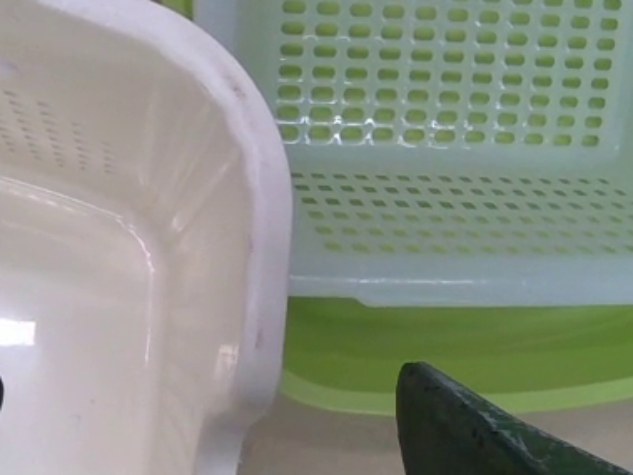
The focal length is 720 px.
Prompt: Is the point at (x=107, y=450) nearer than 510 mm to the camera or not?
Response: yes

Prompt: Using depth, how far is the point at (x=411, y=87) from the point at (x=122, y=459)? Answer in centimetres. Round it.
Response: Estimated: 22 cm.

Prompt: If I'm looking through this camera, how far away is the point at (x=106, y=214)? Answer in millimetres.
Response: It's roughly 325 mm from the lens.

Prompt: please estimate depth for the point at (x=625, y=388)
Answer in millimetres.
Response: Estimated at 298 mm.

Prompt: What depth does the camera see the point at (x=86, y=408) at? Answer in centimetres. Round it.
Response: The point at (x=86, y=408) sits about 32 cm away.

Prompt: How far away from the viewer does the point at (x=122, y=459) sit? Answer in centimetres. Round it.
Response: Approximately 32 cm.

